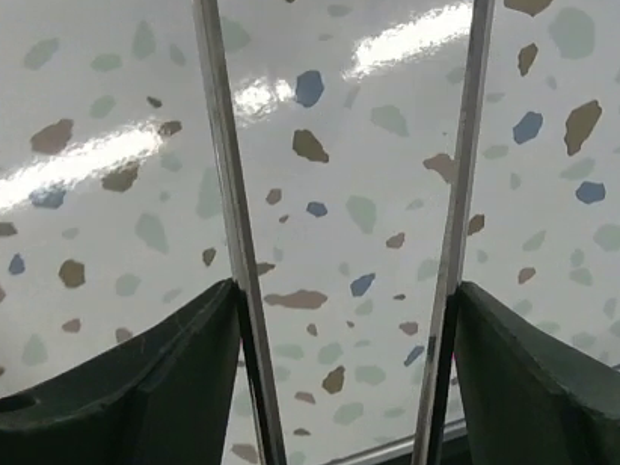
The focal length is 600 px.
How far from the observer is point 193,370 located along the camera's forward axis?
0.11m

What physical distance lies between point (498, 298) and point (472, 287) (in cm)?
18.5

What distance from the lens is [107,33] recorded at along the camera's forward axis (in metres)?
0.23

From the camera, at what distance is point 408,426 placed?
35.4 cm

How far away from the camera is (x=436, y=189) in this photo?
0.901ft

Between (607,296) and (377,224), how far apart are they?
140mm

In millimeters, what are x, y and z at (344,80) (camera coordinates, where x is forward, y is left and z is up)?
(246, -15, 63)

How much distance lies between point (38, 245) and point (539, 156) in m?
0.23

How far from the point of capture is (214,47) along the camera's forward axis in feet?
0.78

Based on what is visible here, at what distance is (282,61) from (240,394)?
184mm

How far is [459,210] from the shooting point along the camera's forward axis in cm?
27.4

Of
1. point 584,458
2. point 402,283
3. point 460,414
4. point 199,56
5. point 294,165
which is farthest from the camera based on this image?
point 460,414

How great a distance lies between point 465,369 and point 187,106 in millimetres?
166

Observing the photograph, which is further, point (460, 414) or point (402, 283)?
point (460, 414)

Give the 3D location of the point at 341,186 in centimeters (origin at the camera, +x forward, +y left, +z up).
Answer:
(27.1, -1.5, 2.1)

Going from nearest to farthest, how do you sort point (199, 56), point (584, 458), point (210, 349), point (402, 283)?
1. point (584, 458)
2. point (210, 349)
3. point (199, 56)
4. point (402, 283)

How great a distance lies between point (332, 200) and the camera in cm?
27.4

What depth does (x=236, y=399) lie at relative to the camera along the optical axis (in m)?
0.33

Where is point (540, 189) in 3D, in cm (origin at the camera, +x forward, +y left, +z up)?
(27.8, -11.1, 2.1)

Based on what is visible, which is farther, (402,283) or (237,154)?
(402,283)

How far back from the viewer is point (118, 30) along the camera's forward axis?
0.759 ft

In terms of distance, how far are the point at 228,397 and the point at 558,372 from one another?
0.253ft

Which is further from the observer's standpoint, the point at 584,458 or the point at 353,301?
the point at 353,301
